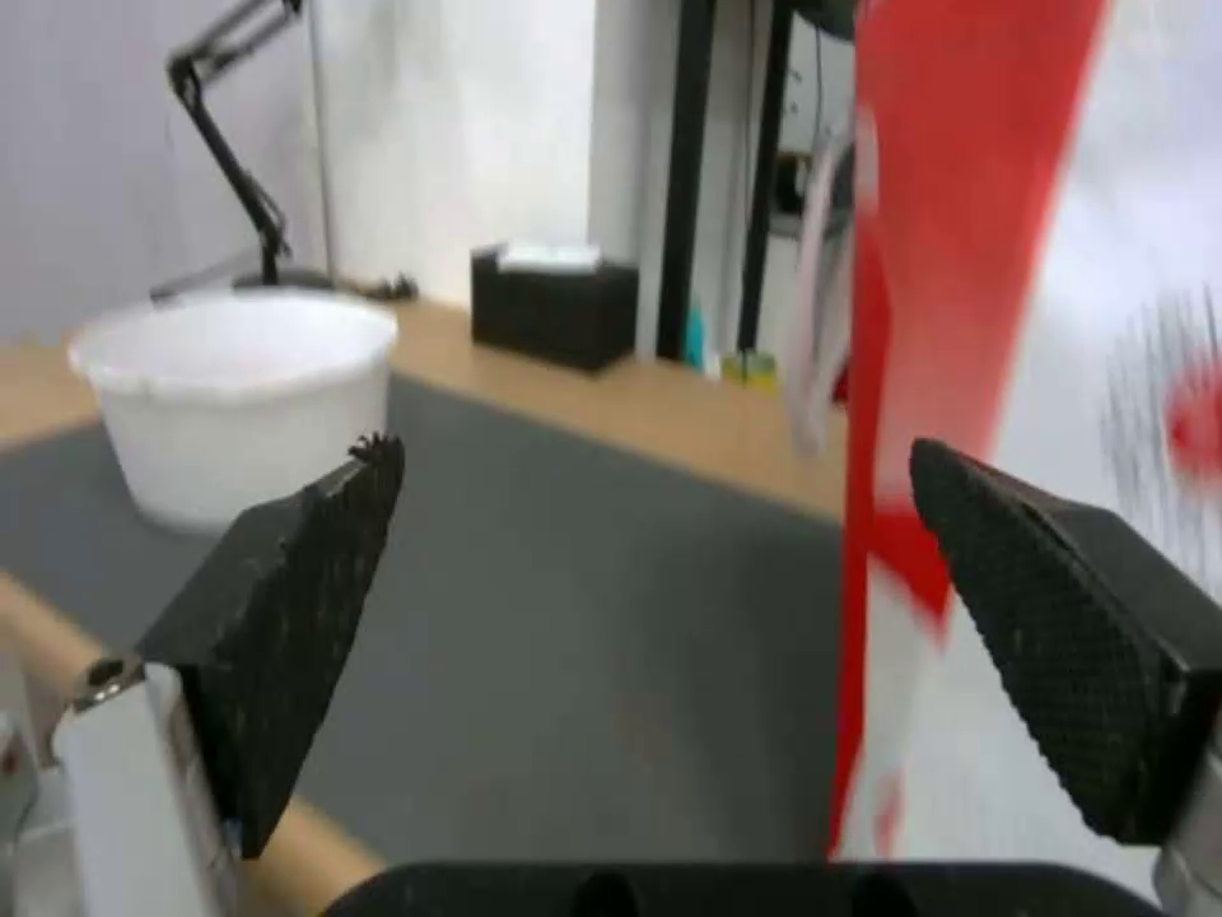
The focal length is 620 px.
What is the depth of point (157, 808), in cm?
6.3
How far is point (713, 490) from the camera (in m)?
0.583
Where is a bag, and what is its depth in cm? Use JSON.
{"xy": [1038, 271], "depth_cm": 19.7}
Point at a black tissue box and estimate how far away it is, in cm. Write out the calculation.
Pixel: (570, 320)
Edge pixels: (473, 298), (635, 321)
Size in pixels = √((635 - 473)² + (321 - 298)²) = 164 px
True size ≈ 22.6 cm
Depth = focal length × true size / size in pixels = 620 × 22.6 / 164 = 85.4 cm
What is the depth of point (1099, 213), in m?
0.183
